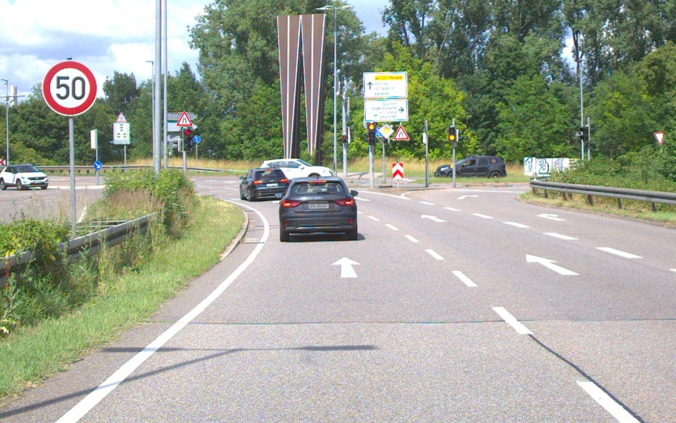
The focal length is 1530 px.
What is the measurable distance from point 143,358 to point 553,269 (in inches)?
465

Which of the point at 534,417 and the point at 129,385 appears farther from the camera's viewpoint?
the point at 129,385

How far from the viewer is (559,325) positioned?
15333mm

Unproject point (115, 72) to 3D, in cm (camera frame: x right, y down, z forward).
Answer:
(-297, -183, 2037)

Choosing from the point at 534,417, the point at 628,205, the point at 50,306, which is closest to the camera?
the point at 534,417

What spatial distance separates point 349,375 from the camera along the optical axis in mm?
11570

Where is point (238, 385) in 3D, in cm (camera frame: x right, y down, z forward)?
(-73, 125, 1108)

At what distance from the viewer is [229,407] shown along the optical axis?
33.0 feet

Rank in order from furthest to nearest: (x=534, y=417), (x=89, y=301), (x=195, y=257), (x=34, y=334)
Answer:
(x=195, y=257), (x=89, y=301), (x=34, y=334), (x=534, y=417)

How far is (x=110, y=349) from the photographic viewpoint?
13295 millimetres

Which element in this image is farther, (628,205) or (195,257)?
(628,205)

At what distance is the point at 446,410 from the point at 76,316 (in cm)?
678

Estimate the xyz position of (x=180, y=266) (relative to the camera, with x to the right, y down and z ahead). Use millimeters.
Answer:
(-2392, 829, 23237)

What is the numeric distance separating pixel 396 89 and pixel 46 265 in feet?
203

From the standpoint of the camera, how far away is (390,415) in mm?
9706

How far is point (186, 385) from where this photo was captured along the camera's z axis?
11.0 metres

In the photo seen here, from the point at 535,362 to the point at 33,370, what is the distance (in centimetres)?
403

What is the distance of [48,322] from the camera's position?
14.8 meters

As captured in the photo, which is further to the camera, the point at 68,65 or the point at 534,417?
the point at 68,65

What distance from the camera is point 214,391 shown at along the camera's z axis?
35.4ft

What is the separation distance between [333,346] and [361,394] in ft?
10.0

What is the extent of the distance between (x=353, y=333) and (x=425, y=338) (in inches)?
35.2

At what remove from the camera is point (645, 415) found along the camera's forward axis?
381 inches
